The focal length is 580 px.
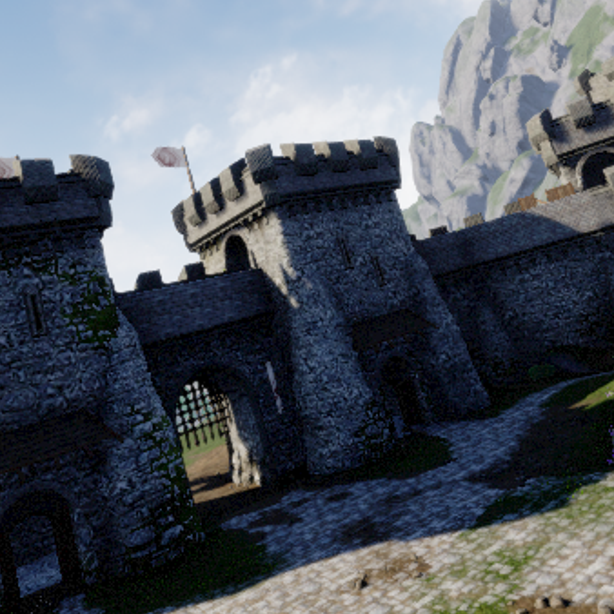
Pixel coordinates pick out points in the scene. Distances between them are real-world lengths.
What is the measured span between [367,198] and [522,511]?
69.3ft

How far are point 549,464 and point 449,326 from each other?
13.7m

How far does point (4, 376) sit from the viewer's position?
73.2 ft

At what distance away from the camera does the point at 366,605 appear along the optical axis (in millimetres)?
15964

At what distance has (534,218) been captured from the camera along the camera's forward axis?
39847mm

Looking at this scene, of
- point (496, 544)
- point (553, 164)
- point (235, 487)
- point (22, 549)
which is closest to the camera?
point (496, 544)

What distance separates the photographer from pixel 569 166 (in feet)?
141

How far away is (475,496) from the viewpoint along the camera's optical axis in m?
21.4

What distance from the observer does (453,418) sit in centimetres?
3432

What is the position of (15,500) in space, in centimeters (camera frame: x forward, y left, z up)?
(2196, 1084, -698)

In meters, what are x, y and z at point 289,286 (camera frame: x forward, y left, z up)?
(32.08, 1.05, 1.33)

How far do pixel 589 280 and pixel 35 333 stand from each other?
110 feet

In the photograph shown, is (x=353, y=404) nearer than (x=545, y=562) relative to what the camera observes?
No

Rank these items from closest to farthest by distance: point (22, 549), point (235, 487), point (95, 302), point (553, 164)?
1. point (95, 302)
2. point (22, 549)
3. point (235, 487)
4. point (553, 164)

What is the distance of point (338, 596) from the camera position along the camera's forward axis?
1679 cm

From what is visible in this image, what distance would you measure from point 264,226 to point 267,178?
9.61 feet

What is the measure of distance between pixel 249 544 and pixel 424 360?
53.1 ft

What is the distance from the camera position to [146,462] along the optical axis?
80.1ft

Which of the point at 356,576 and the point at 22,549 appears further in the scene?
the point at 22,549

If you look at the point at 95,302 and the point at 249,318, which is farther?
the point at 249,318

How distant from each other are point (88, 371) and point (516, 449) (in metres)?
18.1

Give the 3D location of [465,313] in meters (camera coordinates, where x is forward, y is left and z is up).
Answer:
(41.46, -10.66, -0.08)

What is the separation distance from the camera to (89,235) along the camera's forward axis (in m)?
25.1
